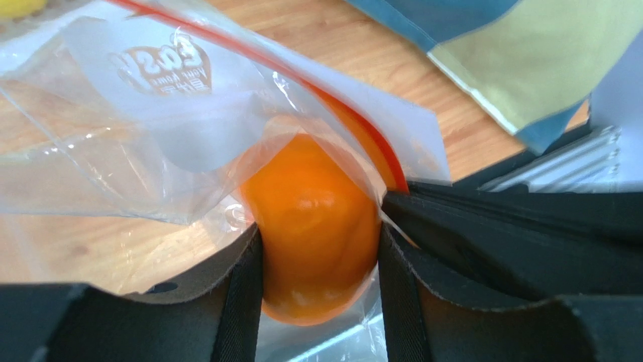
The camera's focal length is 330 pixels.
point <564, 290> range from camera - 0.07 m
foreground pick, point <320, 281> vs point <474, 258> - point <474, 258>
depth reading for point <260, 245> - 0.12 m
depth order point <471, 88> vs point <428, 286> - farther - point <471, 88>
